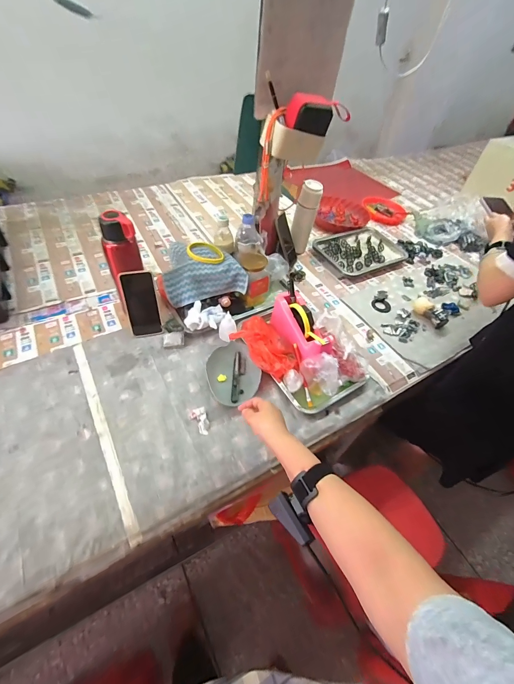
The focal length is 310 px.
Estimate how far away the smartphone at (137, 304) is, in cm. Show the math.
Opposite edges: (134, 271), (146, 336)
True size across the line of sight ≈ 15.8 cm
Size in pixels = √((146 − 134)² + (336 − 271)²) = 66 px
Depth = focal length × true size ÷ size in pixels = 310 × 15.8 ÷ 66 = 74.2 cm
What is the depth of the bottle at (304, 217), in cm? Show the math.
Opposite edges: (318, 181), (296, 253)
True size across the line of sight ≈ 24.4 cm
Size in pixels = √((318 − 296)² + (253 − 181)²) = 75 px
Depth = focal length × true size ÷ size in pixels = 310 × 24.4 ÷ 75 = 100.9 cm
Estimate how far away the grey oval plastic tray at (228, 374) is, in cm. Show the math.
Opposite edges: (216, 348), (246, 400)
True size across the line of sight ≈ 13.9 cm
Size in pixels = √((246 − 216)² + (400 − 348)²) = 60 px
Depth = focal length × true size ÷ size in pixels = 310 × 13.9 ÷ 60 = 71.8 cm
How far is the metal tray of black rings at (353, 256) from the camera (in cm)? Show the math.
Opposite edges: (312, 246), (406, 258)
True size across the line of sight ≈ 34.1 cm
Size in pixels = √((406 − 312)² + (258 − 246)²) = 95 px
Depth = focal length × true size ÷ size in pixels = 310 × 34.1 ÷ 95 = 111.3 cm
